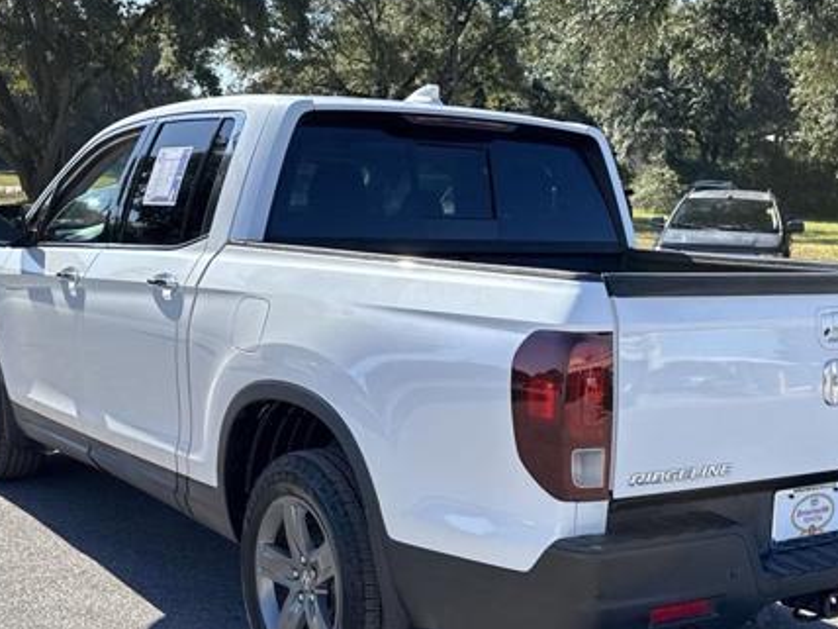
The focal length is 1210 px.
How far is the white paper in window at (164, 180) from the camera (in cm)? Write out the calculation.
Edge pixels: (176, 146), (157, 207)
True span ≈ 25.1 cm
Span in pixels = √((176 - 157)² + (207 - 146)²) = 64 px
Depth = focal length · true span / span in pixels = 1210 · 25.1 / 64 = 474.5 cm
